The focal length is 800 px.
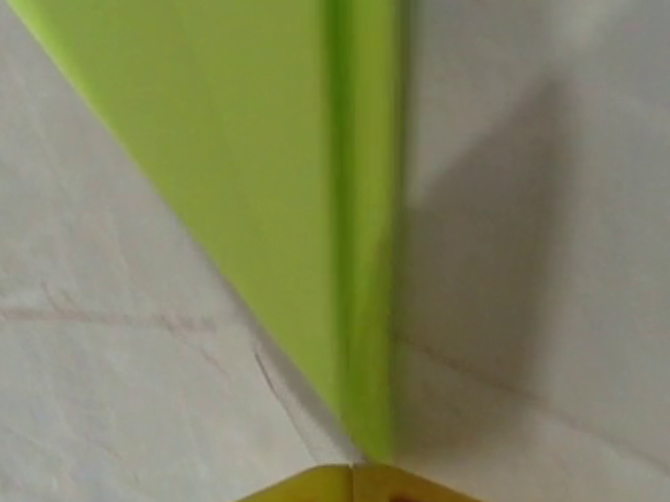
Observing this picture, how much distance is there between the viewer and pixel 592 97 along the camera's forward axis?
61 mm

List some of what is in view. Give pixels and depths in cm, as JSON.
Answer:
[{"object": "paper plane", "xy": [229, 9], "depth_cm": 7.5}]

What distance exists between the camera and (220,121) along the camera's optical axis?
8.2 cm

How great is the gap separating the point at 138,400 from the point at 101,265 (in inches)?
0.88

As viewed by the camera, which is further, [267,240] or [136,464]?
[136,464]

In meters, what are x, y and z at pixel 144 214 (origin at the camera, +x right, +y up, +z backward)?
(-0.023, 0.004, -0.097)

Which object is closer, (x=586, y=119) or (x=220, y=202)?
(x=586, y=119)

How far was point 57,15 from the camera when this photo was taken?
89 millimetres

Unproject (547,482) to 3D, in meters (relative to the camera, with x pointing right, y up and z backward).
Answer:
(0.022, -0.023, -0.081)

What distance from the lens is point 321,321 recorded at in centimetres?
8.7

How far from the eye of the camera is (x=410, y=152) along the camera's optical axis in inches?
2.84

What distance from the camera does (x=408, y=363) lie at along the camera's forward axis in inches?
3.31

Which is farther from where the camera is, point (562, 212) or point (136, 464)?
point (136, 464)

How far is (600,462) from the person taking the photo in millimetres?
76

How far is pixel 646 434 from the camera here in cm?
7.2

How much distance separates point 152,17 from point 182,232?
0.085 ft

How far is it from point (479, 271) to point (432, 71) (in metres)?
0.019

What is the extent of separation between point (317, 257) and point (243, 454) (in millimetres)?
39
